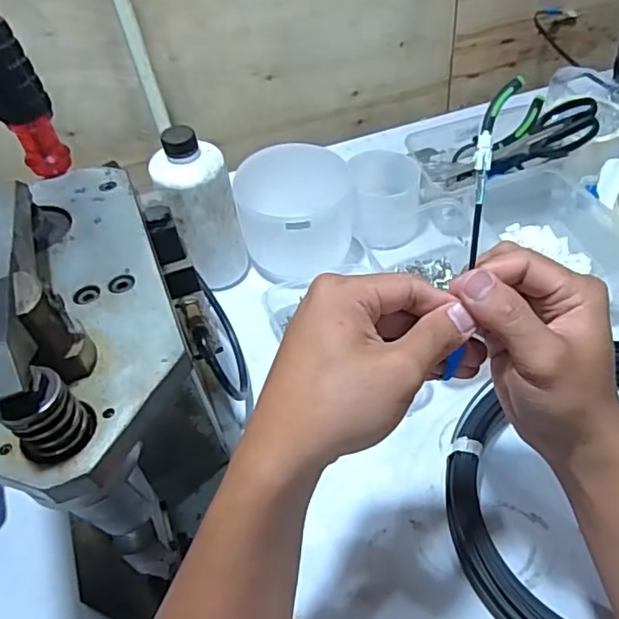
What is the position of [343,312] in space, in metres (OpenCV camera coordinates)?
(0.017, 0.004, 0.273)

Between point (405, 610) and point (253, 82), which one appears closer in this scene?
point (405, 610)

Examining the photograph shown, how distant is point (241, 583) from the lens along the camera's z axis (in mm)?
257

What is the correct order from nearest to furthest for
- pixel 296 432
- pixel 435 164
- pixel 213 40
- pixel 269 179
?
pixel 296 432 → pixel 269 179 → pixel 435 164 → pixel 213 40

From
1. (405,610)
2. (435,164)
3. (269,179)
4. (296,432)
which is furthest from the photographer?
(435,164)

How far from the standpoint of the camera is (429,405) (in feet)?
1.722

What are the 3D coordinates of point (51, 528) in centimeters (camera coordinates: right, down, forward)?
(-21.0, 18.2, 46.8)

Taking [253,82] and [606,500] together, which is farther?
[253,82]

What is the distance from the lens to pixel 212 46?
0.819 m

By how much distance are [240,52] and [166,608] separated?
738mm

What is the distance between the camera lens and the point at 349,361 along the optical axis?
0.260 m

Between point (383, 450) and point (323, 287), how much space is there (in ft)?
0.849

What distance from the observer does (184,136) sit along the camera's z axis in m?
0.566

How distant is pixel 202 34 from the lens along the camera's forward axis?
0.807 metres

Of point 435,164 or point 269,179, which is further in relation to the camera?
point 435,164

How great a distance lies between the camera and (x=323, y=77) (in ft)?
2.972

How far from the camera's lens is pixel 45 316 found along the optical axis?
10.93 inches

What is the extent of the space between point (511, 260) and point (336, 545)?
0.269 meters

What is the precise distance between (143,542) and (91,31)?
645 mm

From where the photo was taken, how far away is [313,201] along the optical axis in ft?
2.094

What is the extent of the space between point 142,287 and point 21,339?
0.285 ft

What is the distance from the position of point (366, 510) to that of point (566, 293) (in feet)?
0.824

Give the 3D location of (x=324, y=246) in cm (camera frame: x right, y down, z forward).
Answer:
(2.0, -6.2, 65.3)
